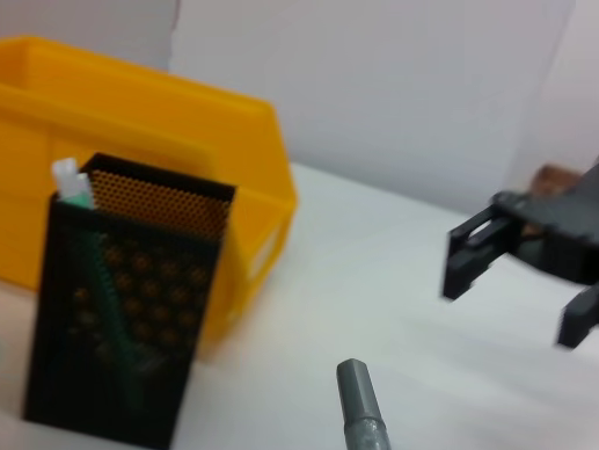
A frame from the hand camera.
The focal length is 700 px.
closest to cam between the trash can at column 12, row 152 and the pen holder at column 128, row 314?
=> I'd say the pen holder.
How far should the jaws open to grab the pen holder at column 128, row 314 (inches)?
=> I'd put it at 3 in.
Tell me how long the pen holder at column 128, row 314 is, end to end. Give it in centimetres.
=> Estimated 13 cm.
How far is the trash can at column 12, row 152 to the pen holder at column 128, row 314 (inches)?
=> ~6 in
